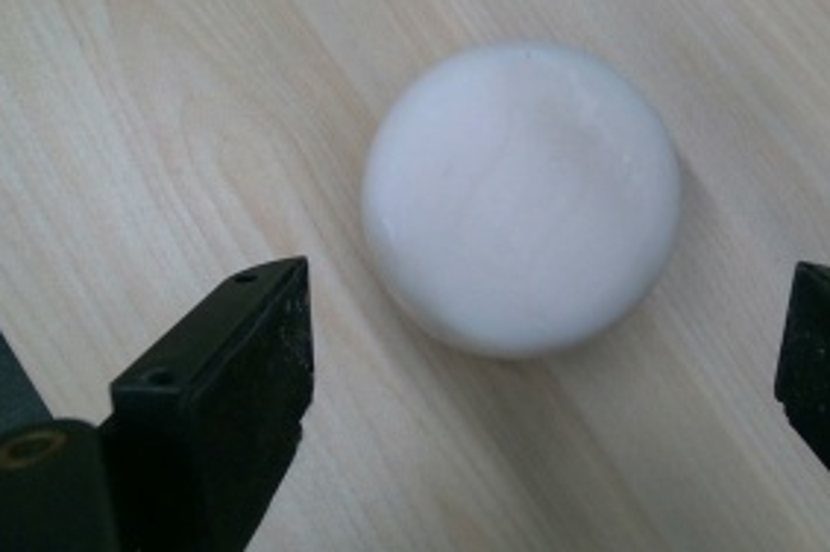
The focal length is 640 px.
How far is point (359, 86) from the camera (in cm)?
15.9
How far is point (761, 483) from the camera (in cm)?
15.2
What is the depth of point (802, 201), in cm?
15.7
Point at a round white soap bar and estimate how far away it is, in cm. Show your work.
Location: (523, 186)
Endpoints: (365, 201), (678, 201)
Span in pixels = 678 − 365 = 313 px
Actual span ≈ 6.1 cm
Distance = focal length × actual span ÷ span in pixels = 640 × 6.1 ÷ 313 = 12.5 cm
